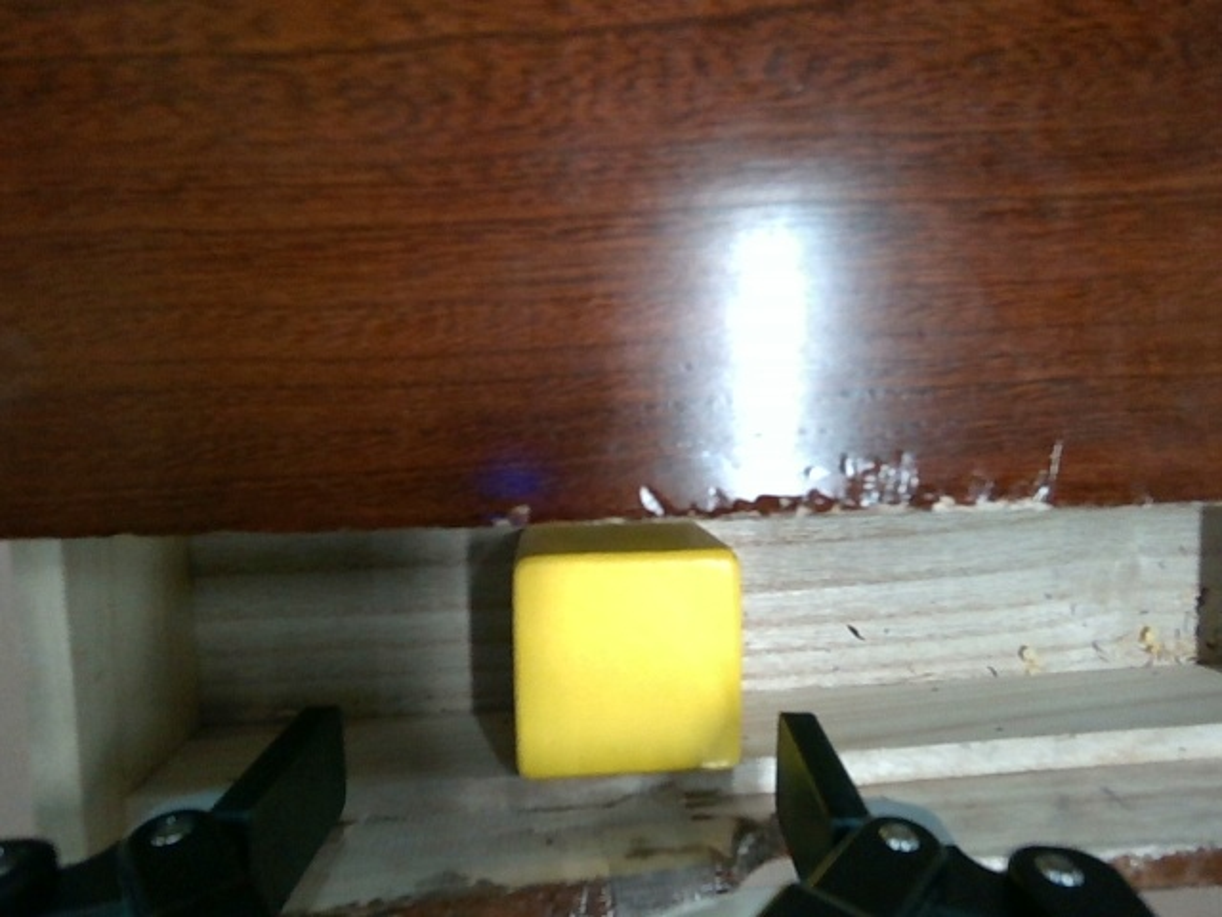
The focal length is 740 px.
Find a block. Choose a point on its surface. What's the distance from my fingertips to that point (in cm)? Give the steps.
Where the fingertips would meet: pixel (567, 730), depth ~ 16.4 cm
Block: pixel (627, 652), depth ~ 16.9 cm
Forward = object depth - fingertip depth = 16.9 - 16.4 = 0.5 cm
Right of the fingertips ~ 1.3 cm
Down from the fingertips ~ -1.6 cm
Total distance = sqrt(forward**2 + right**2 + down**2) = sqrt(0.5**2 + 1.3**2 + (-1.6)**2) = 2.1 cm
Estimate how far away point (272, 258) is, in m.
0.12
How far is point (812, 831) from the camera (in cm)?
12.1
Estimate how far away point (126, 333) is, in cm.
11.4
